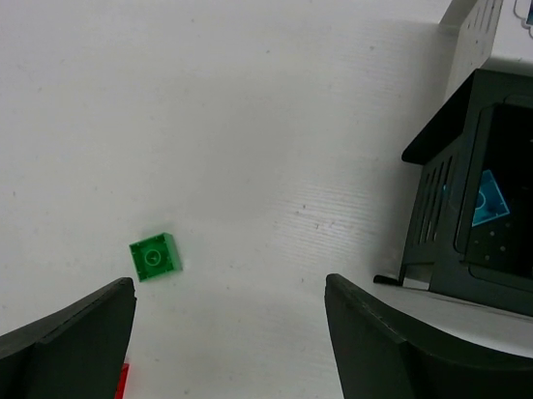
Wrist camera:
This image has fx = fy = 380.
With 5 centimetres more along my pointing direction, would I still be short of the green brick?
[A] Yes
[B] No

A

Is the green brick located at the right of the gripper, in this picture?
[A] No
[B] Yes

A

